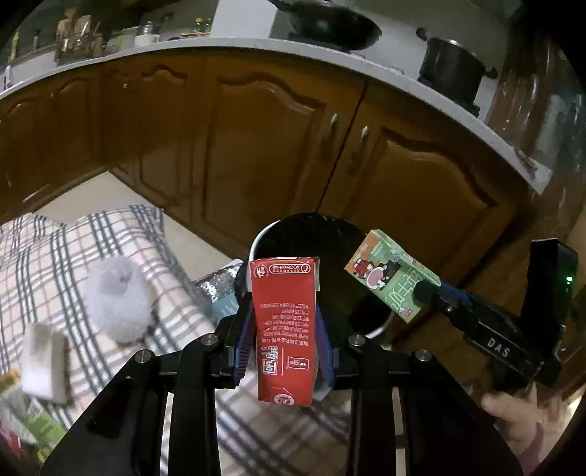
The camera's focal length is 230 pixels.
Operator: Tell me how far into the scene pixel (469, 242) sits, measured from the camera. Reply in plain English.
Robot: It's about 42.1 centimeters away.
Operator: How much more depth does pixel (217, 66) have than pixel (145, 284)? Reply in plain English.
Robot: It's 28.0 centimeters farther away.
Operator: At what distance from the camera does pixel (460, 186) appear? Reply in plain English.
Robot: Estimated at 37.5 centimeters.
Operator: Pixel (332, 69) from pixel (460, 186), distance? Reply in plain English.
Robot: Just about 37.6 centimeters.
Operator: i need the depth for pixel (103, 316)
Reply in plain English.
Robot: Its depth is about 14.5 centimeters.
Operator: How far from the camera would you say pixel (332, 69) is? Reply in plain English.
Robot: 37.3 centimeters from the camera.
Operator: Please give distance of pixel (217, 66) from pixel (433, 230). Reply in plain English.
Robot: The distance is about 71.7 centimeters.
